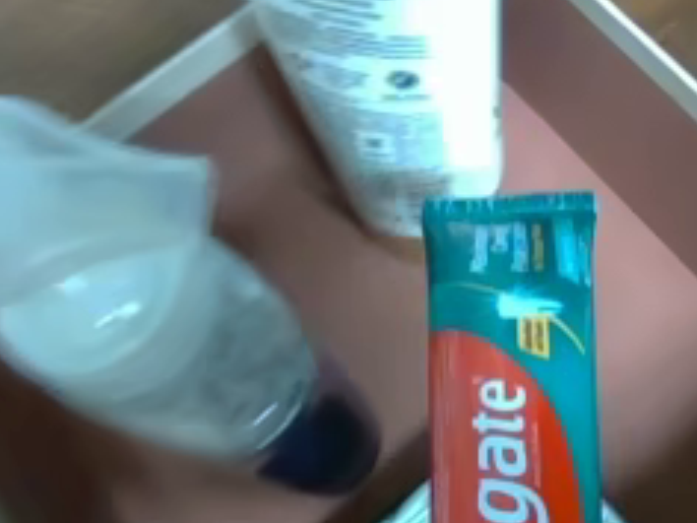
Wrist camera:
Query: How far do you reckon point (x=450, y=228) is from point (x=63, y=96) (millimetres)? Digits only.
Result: 307
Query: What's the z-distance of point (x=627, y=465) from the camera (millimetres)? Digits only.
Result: 282
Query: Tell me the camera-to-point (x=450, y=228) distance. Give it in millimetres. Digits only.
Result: 90
